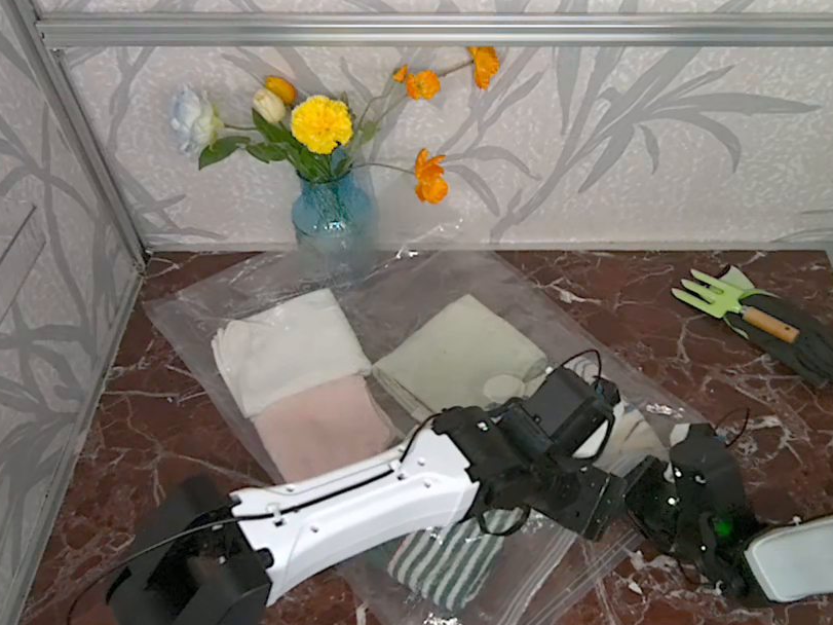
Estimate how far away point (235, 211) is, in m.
1.216
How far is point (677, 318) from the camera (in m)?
1.149
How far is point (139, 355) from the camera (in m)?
1.103
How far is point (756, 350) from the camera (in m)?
1.103
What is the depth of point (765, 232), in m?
1.270
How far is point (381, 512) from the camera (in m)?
0.521
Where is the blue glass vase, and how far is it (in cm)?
(328, 217), 112.8 cm
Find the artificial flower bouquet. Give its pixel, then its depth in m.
(317, 135), 0.923 m
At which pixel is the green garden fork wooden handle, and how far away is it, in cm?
(756, 318), 111.7 cm
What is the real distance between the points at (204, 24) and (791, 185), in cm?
89.0
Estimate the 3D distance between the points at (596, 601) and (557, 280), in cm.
50.1
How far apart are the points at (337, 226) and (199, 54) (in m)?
0.292
